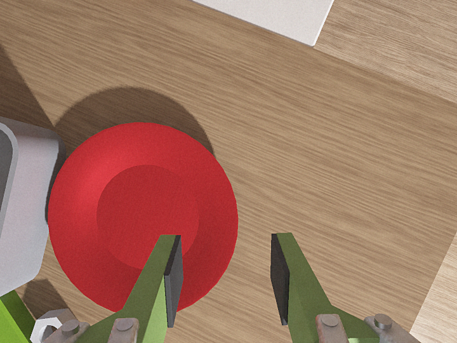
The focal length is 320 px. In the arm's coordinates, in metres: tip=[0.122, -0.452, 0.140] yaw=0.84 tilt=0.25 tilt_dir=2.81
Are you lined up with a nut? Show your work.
Nut: at (49, 319)
Where the gripper would land: (242, 205)
Gap right in the image ≈ -0.200 m
Gap up in the image ≈ -0.114 m
Image right, in the arm's axes = (cos(yaw), sin(yaw)) = (cos(0.84), sin(0.84)) = (0.667, 0.745)
Image up, in the arm's axes = (-sin(yaw), cos(yaw)) = (-0.745, 0.667)
Move = gap right × image right + gap up × image up = -0.200 × (0.667, 0.745) + (-0.114) × (-0.745, 0.667) = (-0.048, -0.225) m
New position = tip + move = (0.122, -0.452) + (-0.048, -0.225) = (0.074, -0.677) m
Length of the move = √((-0.048)² + (-0.225)²) = 0.230 m
Lined up (within 0.02 m)? 0.230 ≥ 0.02, so no
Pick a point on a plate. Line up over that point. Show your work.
Plate: at (138, 206)
Where the gripper would land: (242, 205)
Gap right in the image ≈ -0.110 m
Gap up in the image ≈ 0.000 m
Image right, in the arm's axes = (cos(yaw), sin(yaw)) = (cos(0.84), sin(0.84)) = (0.667, 0.745)
Image up, in the arm's axes = (-sin(yaw), cos(yaw)) = (-0.745, 0.667)
Move = gap right × image right + gap up × image up = -0.110 × (0.667, 0.745) + 0.000 × (-0.745, 0.667) = (-0.073, -0.082) m
New position = tip + move = (0.122, -0.452) + (-0.073, -0.082) = (0.049, -0.534) m
Length of the move = √((-0.073)² + (-0.082)²) = 0.110 m
Already lined up (within 0.02 m)? 0.110 ≥ 0.02, so no
